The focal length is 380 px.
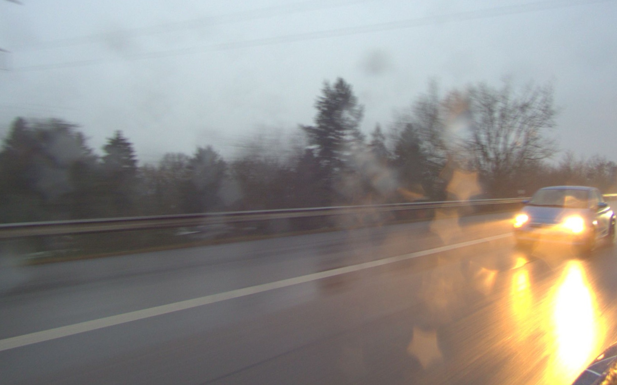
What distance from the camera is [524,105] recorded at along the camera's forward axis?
39222 mm

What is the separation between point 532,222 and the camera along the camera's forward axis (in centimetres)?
947

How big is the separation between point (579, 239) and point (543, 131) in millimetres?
30403

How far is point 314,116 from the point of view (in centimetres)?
5499

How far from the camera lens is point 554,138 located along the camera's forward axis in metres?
39.3

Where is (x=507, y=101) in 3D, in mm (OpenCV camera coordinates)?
(19673, -8698, 37828)

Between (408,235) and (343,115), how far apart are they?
161ft

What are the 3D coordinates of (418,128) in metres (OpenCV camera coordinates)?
(7.78, -4.38, 26.83)

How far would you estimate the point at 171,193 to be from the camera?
13.0 meters

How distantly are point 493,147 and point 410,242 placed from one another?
1422 inches

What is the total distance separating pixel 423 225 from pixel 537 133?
111 ft

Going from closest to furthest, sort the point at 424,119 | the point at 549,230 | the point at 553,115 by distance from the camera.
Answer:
the point at 549,230
the point at 424,119
the point at 553,115

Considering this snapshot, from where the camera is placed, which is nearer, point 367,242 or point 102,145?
point 367,242

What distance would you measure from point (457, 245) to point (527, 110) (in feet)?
112

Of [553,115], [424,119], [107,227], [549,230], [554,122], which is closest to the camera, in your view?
[107,227]

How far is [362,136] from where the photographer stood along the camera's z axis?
54345 millimetres

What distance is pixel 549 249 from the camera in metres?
9.18

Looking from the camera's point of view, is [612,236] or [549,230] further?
[612,236]

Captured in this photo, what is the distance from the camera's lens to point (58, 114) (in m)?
37.5

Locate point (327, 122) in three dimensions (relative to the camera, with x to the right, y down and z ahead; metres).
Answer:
(2.79, -9.84, 54.73)

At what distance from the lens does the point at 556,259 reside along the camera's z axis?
901 centimetres

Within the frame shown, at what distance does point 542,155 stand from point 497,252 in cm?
3769

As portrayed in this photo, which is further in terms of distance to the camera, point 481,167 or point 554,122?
point 554,122
